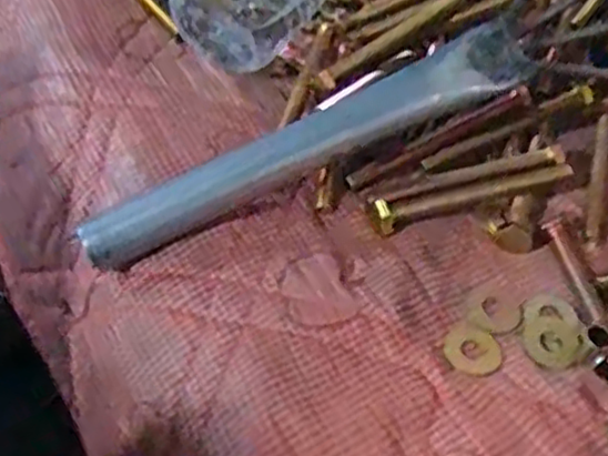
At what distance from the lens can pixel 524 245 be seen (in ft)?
1.18

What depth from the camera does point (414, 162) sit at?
1.227 feet

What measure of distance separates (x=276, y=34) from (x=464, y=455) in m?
0.24

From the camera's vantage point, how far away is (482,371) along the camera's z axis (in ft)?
1.02

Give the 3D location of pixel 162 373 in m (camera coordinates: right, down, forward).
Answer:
(-0.058, 0.060, 0.324)

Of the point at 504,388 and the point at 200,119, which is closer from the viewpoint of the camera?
the point at 504,388

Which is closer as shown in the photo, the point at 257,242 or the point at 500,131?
the point at 257,242

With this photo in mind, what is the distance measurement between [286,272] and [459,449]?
0.10 meters

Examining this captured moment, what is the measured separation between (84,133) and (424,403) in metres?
0.22

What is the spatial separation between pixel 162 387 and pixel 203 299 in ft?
0.13

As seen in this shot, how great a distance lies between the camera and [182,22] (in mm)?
407

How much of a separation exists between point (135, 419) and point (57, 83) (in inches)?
7.37

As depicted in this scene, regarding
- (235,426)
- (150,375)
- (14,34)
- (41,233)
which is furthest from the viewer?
(14,34)

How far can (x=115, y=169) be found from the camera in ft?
1.24

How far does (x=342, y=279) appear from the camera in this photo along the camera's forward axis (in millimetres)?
334

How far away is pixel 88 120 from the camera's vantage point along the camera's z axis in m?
0.40

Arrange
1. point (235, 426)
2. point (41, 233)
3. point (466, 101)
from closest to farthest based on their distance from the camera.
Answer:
point (235, 426)
point (466, 101)
point (41, 233)

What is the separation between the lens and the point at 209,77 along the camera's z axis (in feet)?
1.34

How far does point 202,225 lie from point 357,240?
0.230ft

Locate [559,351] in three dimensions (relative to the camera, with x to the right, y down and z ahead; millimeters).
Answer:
(110, 53, 322)

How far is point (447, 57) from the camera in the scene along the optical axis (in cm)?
35.5

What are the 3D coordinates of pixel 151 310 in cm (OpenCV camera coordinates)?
(-6.6, 3.5, 33.9)

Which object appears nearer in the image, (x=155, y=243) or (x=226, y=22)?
(x=155, y=243)
